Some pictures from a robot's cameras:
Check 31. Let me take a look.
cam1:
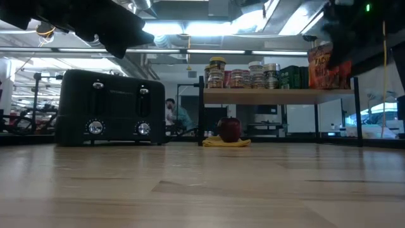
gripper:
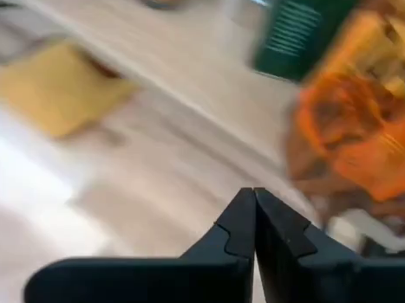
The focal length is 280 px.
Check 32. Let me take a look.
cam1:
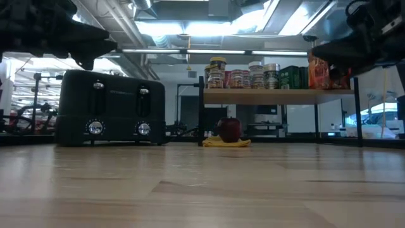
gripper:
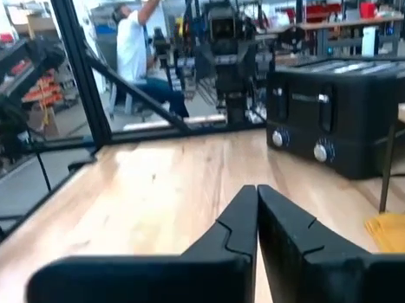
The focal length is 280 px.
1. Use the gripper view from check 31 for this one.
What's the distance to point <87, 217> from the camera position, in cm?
It's 27.6 cm away.
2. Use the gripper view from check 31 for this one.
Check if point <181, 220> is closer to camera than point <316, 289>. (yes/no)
No
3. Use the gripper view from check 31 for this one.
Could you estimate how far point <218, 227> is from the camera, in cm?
7.0 cm.
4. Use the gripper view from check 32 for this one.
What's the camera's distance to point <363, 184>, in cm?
40.0 cm, roughly.
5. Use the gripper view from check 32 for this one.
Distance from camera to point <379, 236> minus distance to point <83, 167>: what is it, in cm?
I'd say -30.8 cm.
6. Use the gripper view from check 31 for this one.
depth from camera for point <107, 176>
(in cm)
Roughly 29.7 cm from the viewpoint.
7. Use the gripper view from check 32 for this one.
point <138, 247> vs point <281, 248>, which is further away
Point <138, 247> is further.
